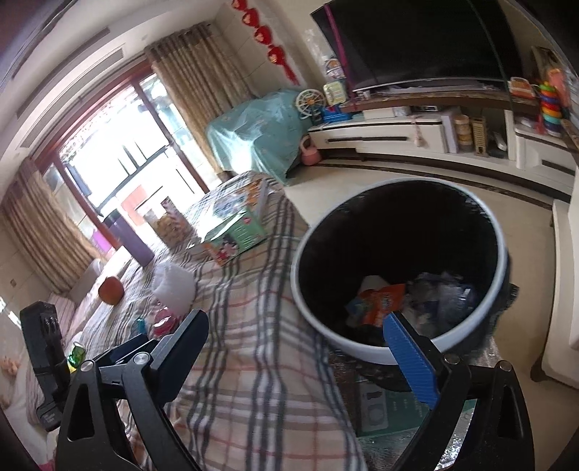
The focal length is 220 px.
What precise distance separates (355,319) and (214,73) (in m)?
2.914

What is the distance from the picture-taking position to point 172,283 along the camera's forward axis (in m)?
0.275

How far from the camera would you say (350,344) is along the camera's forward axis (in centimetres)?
13.7

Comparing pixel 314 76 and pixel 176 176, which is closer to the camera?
pixel 314 76

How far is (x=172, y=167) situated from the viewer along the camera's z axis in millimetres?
3359

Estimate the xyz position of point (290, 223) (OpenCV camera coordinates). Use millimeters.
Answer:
(-6, -40, 355)

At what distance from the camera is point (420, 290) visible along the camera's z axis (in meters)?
0.218

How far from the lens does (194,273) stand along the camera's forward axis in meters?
0.342

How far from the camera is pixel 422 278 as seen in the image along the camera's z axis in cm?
22.9

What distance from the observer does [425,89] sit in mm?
817

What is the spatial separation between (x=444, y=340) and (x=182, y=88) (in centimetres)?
283.9

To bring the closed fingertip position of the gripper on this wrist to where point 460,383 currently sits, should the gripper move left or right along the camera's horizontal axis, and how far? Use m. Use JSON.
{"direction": "right", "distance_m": 0.055}

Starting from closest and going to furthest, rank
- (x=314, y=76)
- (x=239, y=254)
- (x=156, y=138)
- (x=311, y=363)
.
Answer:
(x=311, y=363) < (x=239, y=254) < (x=314, y=76) < (x=156, y=138)

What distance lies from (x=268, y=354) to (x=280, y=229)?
0.203 m

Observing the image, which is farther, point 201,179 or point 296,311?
point 201,179

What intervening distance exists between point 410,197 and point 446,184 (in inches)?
1.97

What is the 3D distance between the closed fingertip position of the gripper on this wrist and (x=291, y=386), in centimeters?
7.3

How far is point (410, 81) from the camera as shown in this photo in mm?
903

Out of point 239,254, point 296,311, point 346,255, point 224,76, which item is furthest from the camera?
point 224,76

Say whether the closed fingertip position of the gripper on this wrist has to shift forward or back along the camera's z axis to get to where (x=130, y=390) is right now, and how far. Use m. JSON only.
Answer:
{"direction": "back", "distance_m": 0.083}

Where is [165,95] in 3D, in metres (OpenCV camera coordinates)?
(-1.717, -2.045, 2.065)

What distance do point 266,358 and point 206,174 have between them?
278.6 cm

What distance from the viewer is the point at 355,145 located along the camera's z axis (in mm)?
1446

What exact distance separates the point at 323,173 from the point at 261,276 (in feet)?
5.207

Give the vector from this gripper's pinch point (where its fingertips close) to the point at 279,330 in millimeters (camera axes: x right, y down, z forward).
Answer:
(-14, 35, 57)

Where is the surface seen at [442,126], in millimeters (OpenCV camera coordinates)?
(763, -630, 833)
